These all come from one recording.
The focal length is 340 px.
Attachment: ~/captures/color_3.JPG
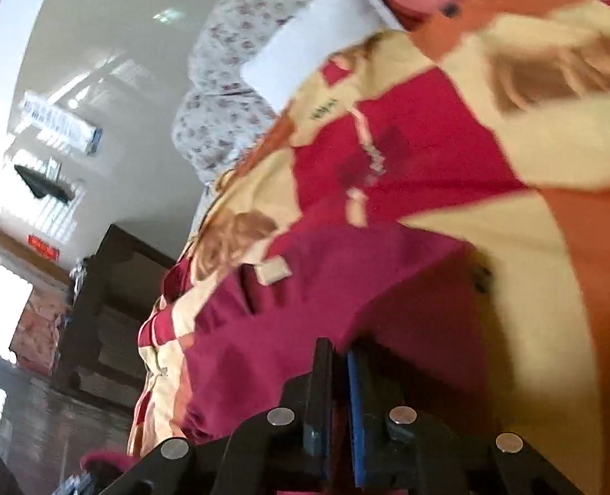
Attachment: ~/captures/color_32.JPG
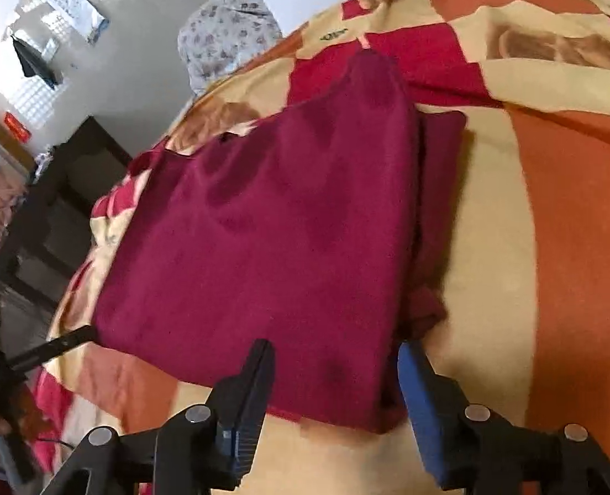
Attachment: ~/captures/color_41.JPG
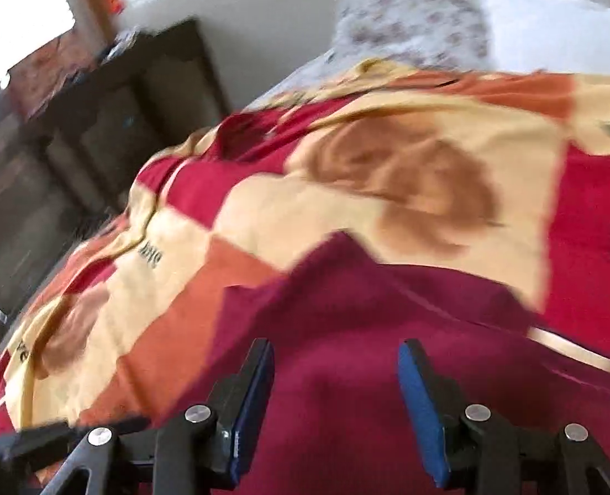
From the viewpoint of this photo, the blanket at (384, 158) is 0.292 m away.
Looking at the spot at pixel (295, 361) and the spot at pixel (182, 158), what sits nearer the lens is the spot at pixel (295, 361).
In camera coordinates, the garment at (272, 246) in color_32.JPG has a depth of 0.244 m.
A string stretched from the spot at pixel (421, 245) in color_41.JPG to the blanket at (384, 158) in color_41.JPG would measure 0.121 m.
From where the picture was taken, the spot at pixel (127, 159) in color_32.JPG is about 1.831 m away.
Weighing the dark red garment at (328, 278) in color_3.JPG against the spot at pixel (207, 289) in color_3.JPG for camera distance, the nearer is the dark red garment at (328, 278) in color_3.JPG.
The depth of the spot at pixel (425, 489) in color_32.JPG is 0.125 m.
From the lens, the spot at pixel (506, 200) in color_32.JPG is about 0.188 m away.
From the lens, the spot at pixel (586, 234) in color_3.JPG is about 0.149 m away.
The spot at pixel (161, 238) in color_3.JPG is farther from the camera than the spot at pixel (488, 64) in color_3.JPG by 1.604 m.
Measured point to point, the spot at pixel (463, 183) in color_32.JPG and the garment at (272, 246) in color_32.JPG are 0.140 m apart.
